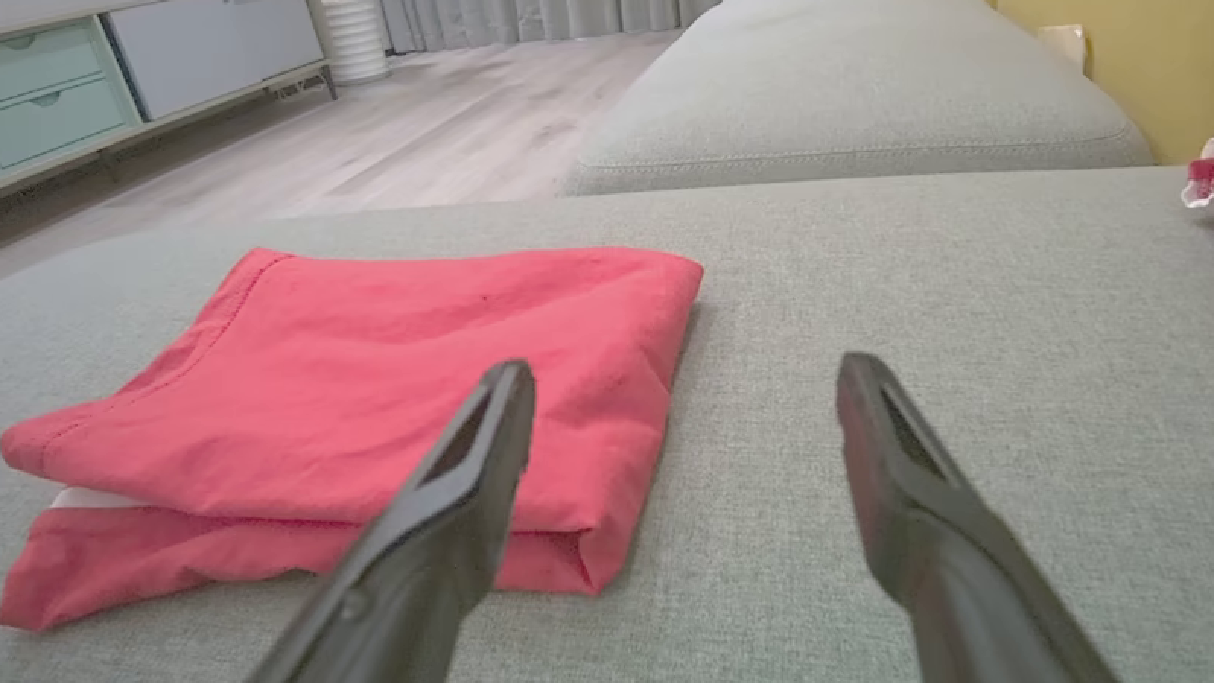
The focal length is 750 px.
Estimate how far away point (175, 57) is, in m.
2.302
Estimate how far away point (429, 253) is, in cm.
42.9
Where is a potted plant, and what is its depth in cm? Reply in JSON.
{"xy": [352, 34], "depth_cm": 326.2}
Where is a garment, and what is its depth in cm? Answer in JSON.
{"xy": [230, 467], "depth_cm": 23.1}
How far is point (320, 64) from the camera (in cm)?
301.4
